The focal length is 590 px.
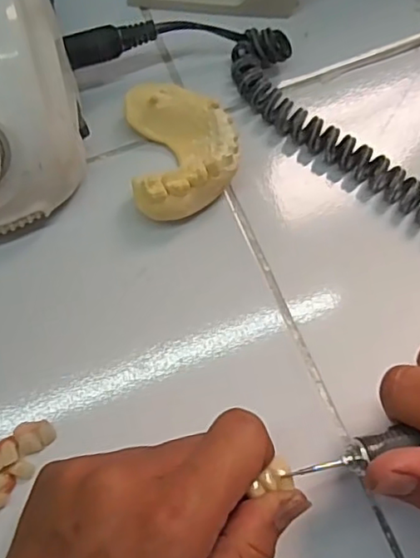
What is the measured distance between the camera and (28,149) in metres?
0.252

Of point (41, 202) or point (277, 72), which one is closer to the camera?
point (41, 202)

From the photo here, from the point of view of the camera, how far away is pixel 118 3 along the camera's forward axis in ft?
1.095

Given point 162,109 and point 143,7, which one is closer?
point 162,109

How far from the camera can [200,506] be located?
7.68 inches

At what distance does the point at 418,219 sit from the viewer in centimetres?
30.9

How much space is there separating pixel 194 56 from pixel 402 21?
11.8 centimetres

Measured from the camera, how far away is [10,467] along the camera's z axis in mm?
252

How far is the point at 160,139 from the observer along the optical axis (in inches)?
12.04

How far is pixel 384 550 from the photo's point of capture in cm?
26.0

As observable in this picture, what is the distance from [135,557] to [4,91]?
0.187 meters

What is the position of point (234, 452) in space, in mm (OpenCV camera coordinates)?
(8, 63, 210)

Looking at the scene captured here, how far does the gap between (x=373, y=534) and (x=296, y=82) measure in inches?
9.11

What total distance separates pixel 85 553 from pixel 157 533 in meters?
0.027

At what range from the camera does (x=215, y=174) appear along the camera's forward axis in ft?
0.930

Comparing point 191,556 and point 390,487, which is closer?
point 191,556

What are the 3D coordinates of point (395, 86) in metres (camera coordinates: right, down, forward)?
(0.098, -0.102, 0.334)

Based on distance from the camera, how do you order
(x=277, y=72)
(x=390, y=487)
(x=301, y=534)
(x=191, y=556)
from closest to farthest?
(x=191, y=556) → (x=390, y=487) → (x=301, y=534) → (x=277, y=72)

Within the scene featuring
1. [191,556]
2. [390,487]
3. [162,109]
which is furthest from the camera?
[162,109]

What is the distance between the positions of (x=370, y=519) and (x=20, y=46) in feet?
0.831

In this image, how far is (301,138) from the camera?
1.024 ft

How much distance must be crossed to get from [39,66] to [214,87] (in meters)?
0.106

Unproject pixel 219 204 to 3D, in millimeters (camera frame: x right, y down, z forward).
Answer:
(3, -37, 306)
